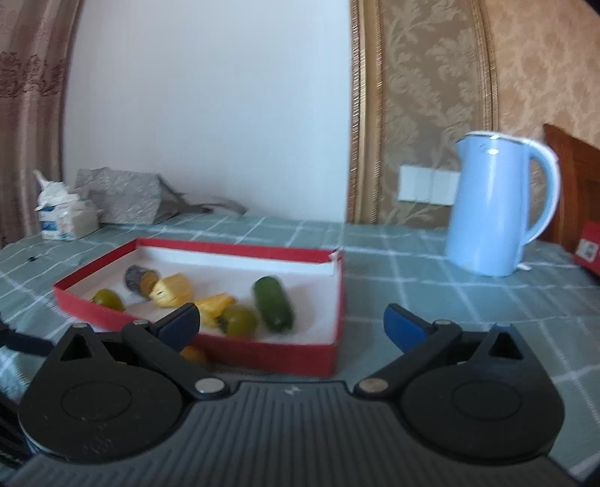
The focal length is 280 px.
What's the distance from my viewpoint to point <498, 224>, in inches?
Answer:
Estimated at 14.1 inches.
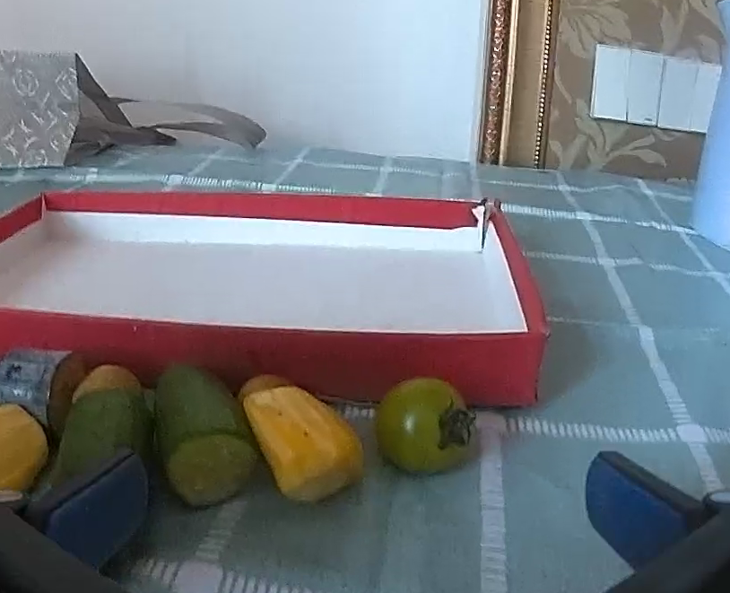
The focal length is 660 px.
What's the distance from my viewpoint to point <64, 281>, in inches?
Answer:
Estimated at 14.9 inches.
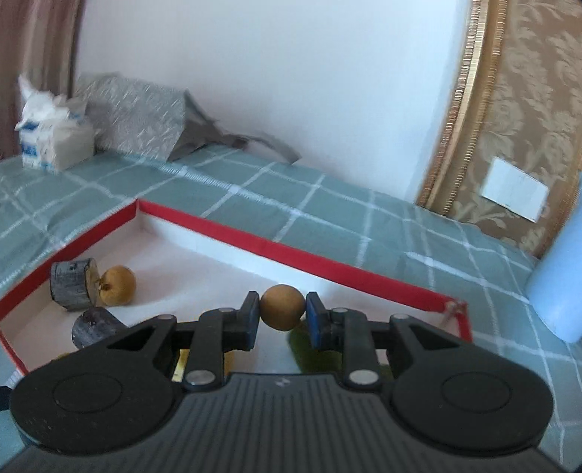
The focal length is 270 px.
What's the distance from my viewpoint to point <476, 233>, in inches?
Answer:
Estimated at 17.4 inches.
